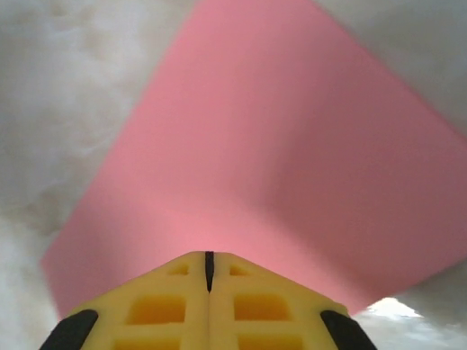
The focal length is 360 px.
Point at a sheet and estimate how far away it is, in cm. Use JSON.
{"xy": [281, 143], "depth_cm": 10.4}
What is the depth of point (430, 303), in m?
0.086
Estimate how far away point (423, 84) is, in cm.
8.0
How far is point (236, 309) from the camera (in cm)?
7.1
